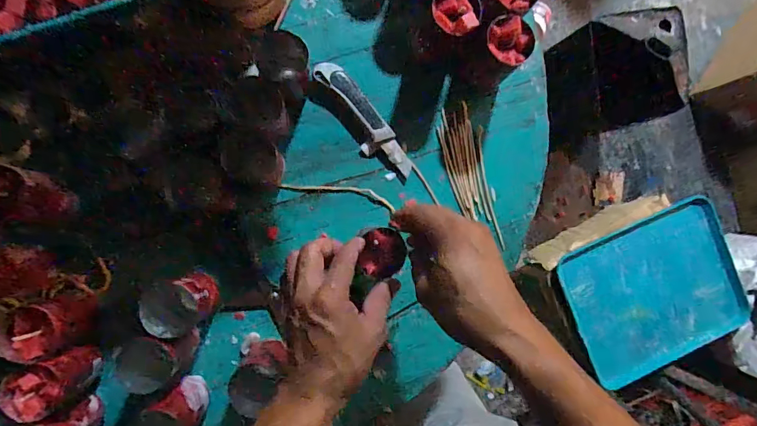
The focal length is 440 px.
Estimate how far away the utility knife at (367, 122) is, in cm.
52.4
